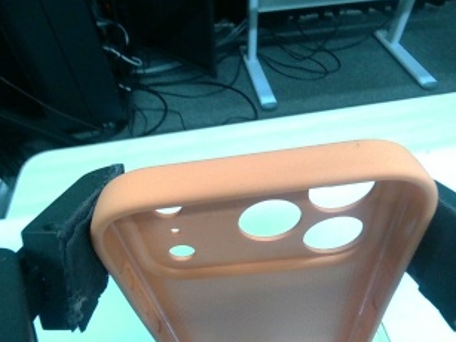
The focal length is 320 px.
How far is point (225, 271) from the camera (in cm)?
8.9
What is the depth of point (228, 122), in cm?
135.2
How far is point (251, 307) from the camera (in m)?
0.102
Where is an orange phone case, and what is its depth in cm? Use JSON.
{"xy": [220, 281], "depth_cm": 9.1}
